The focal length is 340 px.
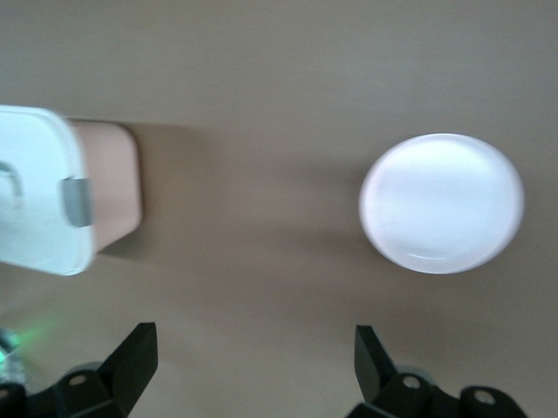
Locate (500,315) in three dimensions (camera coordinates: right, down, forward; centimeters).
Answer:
(29.6, 14.3, 45.2)

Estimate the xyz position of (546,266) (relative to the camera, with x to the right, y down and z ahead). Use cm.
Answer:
(33.3, 7.0, 42.0)

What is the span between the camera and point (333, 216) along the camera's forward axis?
1.618 feet

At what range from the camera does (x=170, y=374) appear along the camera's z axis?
68.7 cm

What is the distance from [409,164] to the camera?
0.44 m

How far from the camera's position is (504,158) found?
406 millimetres

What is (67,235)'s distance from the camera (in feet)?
1.49

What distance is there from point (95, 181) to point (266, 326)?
35.4cm

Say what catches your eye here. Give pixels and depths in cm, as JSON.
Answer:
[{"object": "pink plate", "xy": [443, 202], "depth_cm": 43.8}]

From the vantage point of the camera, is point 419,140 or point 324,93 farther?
point 324,93

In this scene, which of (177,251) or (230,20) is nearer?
(230,20)

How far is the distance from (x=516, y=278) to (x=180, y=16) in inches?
23.22

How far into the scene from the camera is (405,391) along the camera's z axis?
0.10 metres

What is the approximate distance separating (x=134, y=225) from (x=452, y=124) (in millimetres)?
509

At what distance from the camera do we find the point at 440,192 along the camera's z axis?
0.43 meters

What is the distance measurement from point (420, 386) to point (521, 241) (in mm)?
414

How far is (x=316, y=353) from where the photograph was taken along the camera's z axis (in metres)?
0.56

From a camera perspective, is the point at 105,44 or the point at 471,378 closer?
the point at 471,378
